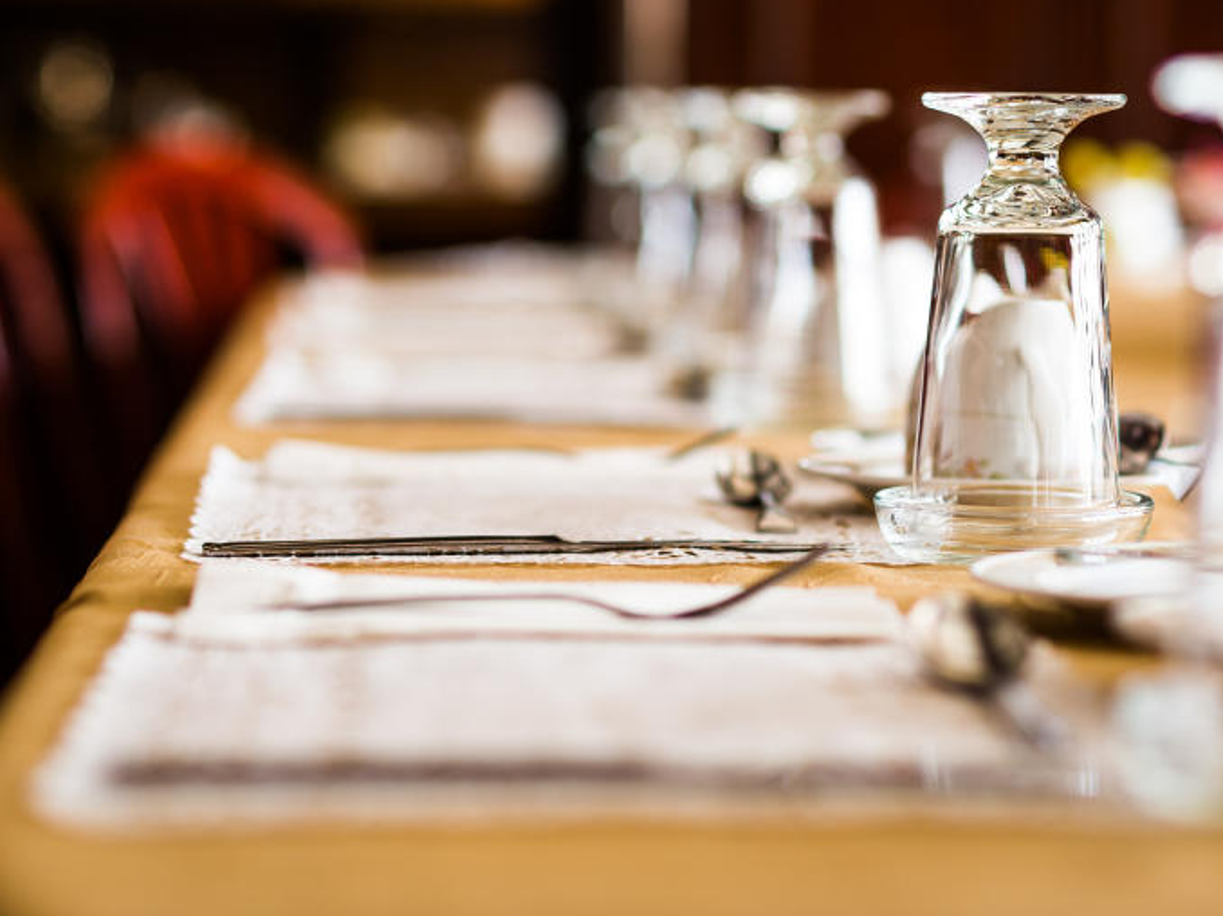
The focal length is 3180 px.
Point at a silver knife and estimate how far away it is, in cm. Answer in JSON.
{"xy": [489, 547], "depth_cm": 104.5}
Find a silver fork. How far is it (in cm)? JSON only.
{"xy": [572, 599], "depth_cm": 94.2}
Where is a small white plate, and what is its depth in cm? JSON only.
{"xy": [897, 475], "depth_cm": 115.0}
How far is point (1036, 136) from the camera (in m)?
1.050
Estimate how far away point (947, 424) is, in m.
1.067
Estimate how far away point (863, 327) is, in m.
1.466
